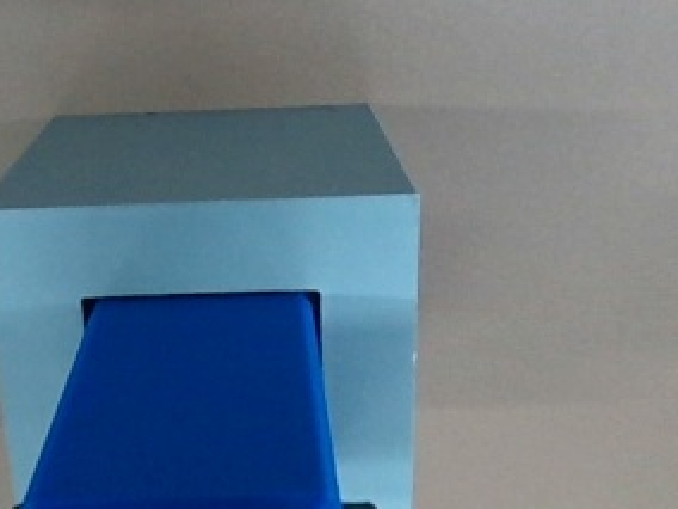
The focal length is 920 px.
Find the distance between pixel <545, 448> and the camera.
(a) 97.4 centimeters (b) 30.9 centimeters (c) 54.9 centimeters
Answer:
(b)
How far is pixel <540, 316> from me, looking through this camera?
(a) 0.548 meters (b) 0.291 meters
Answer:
(b)
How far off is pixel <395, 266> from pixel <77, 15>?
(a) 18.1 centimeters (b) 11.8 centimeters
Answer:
(b)
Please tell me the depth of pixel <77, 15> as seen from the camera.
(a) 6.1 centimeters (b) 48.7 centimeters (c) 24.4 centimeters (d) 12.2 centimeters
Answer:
(c)
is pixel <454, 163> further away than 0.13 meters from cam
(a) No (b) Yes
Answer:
(b)
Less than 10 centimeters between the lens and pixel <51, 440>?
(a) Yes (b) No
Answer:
(b)
